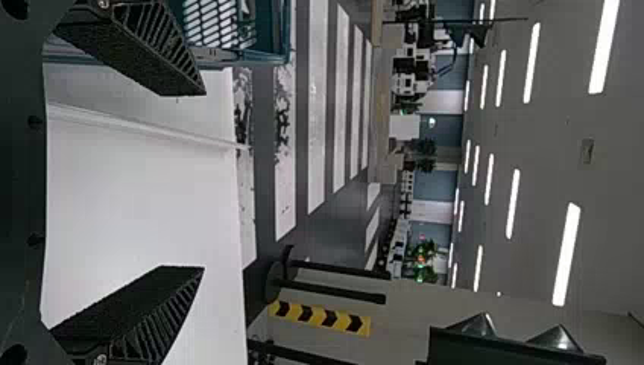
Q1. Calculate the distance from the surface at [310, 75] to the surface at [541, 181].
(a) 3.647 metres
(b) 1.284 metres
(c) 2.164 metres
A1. (a)

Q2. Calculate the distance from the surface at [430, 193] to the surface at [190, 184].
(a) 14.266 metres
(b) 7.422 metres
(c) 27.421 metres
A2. (a)

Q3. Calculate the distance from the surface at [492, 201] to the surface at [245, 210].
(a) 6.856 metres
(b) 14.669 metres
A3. (a)

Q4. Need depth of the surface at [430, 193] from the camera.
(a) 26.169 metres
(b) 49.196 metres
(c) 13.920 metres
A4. (c)

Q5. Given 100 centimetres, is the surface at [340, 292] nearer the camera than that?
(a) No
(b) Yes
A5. (a)

